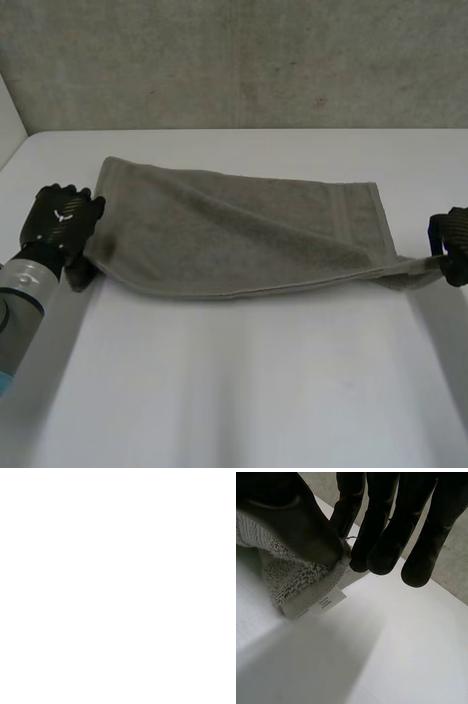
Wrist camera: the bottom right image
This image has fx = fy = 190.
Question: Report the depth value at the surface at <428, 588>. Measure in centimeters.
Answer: ~52.9 cm.

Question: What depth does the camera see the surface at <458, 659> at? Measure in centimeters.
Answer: ~31.7 cm.

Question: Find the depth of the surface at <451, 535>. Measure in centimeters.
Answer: ~58.5 cm.

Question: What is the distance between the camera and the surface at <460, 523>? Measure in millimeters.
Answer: ~566 mm.

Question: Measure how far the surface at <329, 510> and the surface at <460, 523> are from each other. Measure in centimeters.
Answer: ~42.9 cm.

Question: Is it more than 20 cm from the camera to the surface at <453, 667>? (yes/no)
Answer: Yes.

